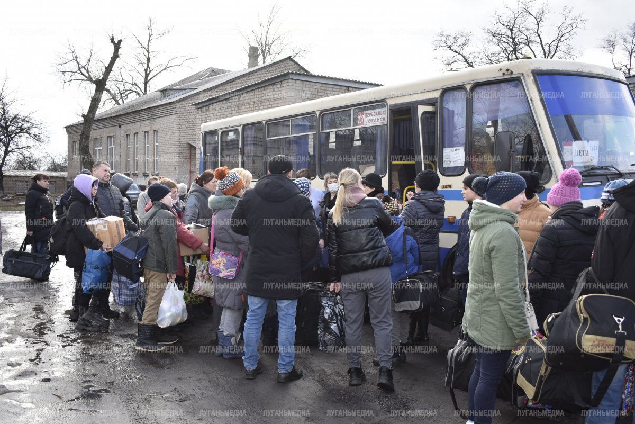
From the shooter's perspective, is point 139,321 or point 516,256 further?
point 139,321

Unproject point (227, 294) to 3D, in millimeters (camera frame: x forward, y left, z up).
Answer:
(5484, 950, -864)

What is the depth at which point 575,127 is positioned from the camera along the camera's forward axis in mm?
6359

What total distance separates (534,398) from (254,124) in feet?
30.9

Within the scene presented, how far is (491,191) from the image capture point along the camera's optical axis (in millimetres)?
3574

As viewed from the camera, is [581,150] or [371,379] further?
[581,150]

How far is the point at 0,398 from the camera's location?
14.7 feet

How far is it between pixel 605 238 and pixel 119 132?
133ft

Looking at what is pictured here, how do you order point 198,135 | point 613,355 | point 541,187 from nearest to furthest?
point 613,355 → point 541,187 → point 198,135

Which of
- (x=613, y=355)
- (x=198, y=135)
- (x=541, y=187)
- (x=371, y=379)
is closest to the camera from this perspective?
(x=613, y=355)

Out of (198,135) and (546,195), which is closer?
(546,195)

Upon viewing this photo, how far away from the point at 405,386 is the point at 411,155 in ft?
12.9

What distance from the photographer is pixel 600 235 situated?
3.16 metres

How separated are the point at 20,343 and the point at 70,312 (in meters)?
1.40

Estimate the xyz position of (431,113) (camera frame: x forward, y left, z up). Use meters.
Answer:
(7.52, -1.64, 1.42)

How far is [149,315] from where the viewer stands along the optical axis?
5.86m

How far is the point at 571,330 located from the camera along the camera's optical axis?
3.14 metres

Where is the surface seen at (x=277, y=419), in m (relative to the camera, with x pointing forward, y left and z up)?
(4.23, 0.32, -1.69)

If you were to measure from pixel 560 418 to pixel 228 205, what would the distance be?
12.0ft

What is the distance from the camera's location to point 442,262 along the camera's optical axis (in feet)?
23.1

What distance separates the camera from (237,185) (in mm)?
5707

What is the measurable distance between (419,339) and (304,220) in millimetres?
2422

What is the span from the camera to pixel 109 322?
6930 millimetres
